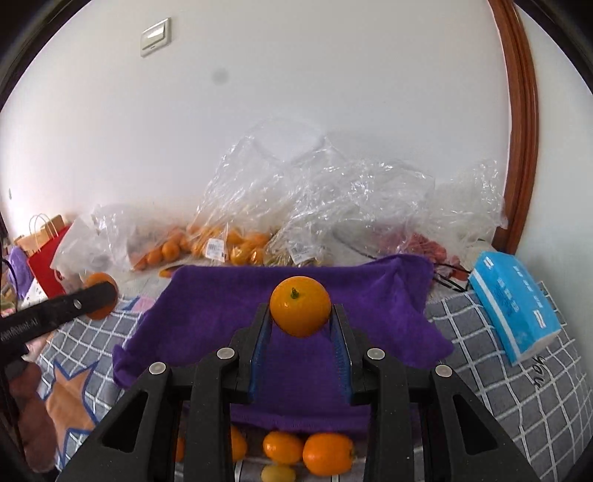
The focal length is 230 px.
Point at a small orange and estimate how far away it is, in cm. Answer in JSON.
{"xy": [299, 301], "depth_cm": 10.4}
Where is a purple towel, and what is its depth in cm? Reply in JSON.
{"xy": [196, 315], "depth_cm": 28.3}
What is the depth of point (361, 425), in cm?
13.4
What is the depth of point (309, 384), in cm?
19.8
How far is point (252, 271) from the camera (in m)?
0.320
